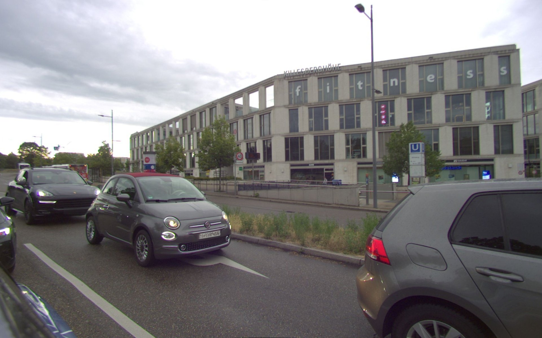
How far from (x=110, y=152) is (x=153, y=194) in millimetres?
45142

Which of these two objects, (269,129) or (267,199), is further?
(269,129)

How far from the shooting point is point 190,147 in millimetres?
62589

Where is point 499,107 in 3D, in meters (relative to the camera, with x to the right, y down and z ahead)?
(29.33, -7.48, 35.52)

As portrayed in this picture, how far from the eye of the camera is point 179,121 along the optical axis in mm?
66295

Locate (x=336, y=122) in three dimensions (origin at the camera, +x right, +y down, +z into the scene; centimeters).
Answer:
(939, -596, 3825)

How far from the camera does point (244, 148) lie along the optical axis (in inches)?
1834

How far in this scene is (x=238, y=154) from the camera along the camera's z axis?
21.4m

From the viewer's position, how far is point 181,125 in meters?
65.4

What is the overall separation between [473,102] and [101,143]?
5259 centimetres

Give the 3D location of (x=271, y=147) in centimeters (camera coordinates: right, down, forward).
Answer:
(64, -297, 4168)

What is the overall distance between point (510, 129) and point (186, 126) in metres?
56.0

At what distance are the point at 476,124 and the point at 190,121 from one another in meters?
51.0

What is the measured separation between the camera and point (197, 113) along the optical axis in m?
59.3

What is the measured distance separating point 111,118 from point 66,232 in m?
37.4

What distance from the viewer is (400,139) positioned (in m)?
26.2

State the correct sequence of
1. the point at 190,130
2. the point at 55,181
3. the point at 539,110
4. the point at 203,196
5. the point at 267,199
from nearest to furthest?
1. the point at 203,196
2. the point at 55,181
3. the point at 267,199
4. the point at 539,110
5. the point at 190,130

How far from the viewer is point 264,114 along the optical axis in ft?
141

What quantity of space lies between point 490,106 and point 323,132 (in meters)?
19.6

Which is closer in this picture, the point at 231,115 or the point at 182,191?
the point at 182,191

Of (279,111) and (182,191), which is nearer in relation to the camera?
(182,191)

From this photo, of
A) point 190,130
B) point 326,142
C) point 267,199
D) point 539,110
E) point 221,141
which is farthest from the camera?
point 190,130

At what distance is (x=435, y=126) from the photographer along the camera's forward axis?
34657mm
